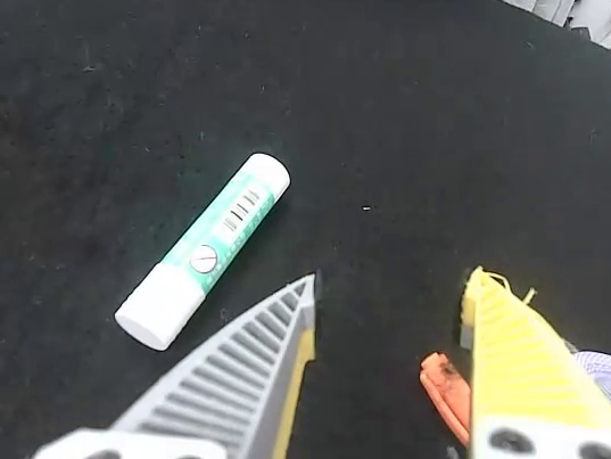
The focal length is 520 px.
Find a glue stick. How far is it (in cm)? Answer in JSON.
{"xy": [160, 305], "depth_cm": 18.2}
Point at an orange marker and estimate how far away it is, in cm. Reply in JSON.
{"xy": [448, 391], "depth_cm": 20.8}
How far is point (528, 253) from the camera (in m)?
0.26
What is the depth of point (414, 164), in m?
0.27
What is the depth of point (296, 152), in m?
0.25
